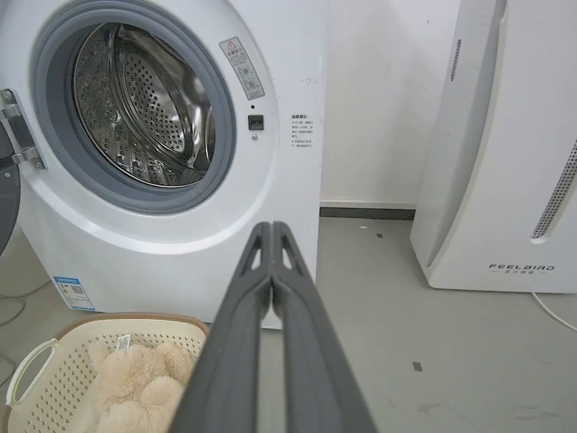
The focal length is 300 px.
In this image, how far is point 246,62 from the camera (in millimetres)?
385

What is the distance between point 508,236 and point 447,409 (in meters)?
0.37

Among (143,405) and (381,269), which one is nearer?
(143,405)

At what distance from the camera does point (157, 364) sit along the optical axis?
0.50 metres

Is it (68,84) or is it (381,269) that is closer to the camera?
(68,84)

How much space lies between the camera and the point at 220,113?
1.378ft

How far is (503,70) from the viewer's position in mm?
484

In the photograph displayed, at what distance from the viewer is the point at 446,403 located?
0.55 metres

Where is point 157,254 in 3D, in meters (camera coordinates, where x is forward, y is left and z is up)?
(0.558, 0.256, -0.073)

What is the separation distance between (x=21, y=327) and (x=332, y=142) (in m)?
0.99

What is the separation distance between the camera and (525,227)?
634 millimetres

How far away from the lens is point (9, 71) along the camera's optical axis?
0.41m

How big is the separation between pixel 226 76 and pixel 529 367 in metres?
0.78

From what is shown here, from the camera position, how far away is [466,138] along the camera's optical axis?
59.3 cm

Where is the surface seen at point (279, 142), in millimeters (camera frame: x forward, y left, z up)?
(421, 14, 107)

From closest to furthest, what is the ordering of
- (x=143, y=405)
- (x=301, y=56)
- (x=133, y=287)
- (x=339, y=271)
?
(x=301, y=56) < (x=143, y=405) < (x=133, y=287) < (x=339, y=271)

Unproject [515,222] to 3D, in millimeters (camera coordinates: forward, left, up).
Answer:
(630, -464, -11)

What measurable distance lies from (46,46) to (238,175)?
1.104 ft

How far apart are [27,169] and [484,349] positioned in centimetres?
97.0

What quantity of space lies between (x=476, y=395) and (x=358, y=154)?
2.176ft

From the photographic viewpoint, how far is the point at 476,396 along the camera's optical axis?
562 mm

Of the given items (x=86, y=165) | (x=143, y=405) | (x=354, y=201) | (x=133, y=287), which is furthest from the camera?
(x=354, y=201)

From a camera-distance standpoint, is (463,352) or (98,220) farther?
(463,352)
